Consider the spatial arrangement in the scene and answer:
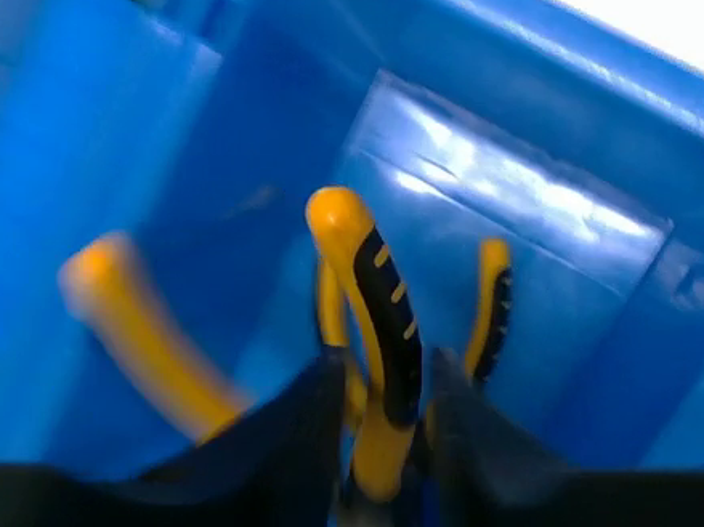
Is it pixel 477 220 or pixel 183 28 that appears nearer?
pixel 183 28

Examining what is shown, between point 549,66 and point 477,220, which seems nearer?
point 549,66

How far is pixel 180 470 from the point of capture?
0.077 meters

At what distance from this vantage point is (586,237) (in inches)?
9.01

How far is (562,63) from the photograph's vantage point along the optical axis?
0.439ft

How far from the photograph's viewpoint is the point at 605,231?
0.744 feet

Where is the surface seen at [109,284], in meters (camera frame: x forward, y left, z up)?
(0.136, 0.050, -0.005)

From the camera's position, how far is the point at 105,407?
0.188m

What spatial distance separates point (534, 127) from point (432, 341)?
9.1 cm

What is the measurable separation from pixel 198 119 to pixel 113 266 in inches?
1.69

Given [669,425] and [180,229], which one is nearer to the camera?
[669,425]

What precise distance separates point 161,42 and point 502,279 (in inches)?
5.56

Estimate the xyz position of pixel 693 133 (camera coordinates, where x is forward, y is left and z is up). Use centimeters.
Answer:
(12.7, -7.2, 2.8)

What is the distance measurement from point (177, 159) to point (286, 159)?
0.059 metres

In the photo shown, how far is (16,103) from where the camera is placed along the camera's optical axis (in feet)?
0.979

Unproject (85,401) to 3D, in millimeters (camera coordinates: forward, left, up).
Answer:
(176, 72, -38)

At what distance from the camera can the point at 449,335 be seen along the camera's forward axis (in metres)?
0.244

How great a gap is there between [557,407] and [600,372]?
2.4cm

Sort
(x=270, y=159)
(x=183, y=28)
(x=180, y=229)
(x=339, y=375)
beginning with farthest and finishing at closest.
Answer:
(x=270, y=159)
(x=180, y=229)
(x=183, y=28)
(x=339, y=375)

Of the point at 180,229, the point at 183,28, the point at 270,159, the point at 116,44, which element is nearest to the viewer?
the point at 183,28

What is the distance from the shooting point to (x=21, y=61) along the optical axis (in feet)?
0.972

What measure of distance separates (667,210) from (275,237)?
14.2 centimetres

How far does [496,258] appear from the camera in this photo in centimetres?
23.5
